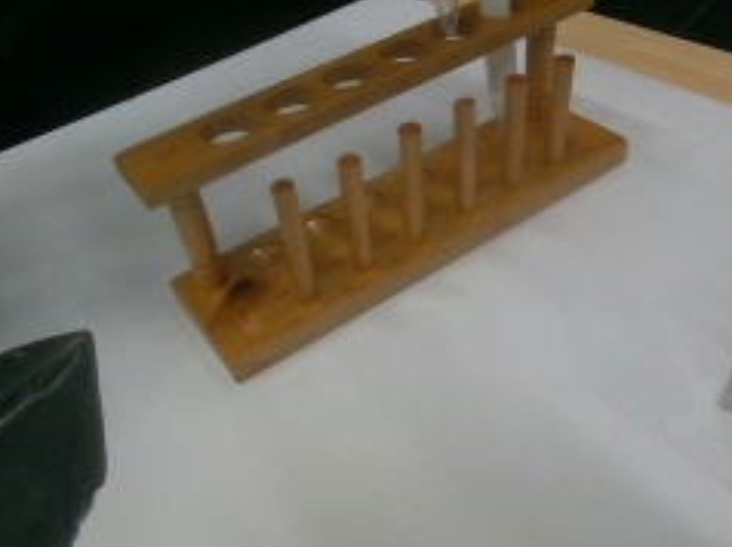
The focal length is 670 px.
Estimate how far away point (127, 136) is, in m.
0.462
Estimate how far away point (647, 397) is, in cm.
25.7
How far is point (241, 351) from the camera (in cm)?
28.0
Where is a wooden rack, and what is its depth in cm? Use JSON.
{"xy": [266, 293], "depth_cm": 30.4}
